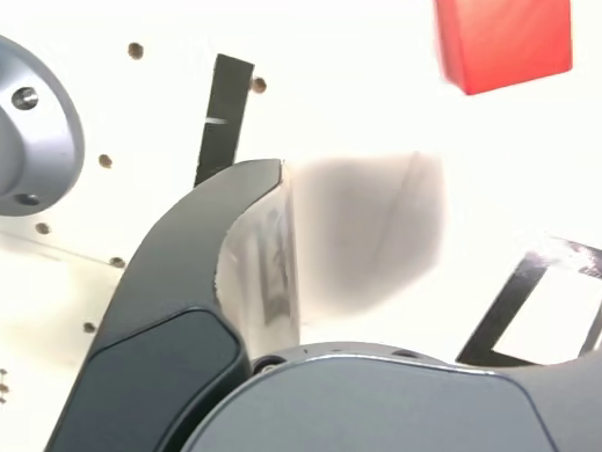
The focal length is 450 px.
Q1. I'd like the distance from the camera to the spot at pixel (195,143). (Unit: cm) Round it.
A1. 24cm

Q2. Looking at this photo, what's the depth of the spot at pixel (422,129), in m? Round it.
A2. 0.23m

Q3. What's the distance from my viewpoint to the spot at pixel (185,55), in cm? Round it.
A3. 22cm

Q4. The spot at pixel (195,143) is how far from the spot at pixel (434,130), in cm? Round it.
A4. 13cm

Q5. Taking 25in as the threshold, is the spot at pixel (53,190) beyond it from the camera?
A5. no

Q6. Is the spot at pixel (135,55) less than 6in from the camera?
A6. no

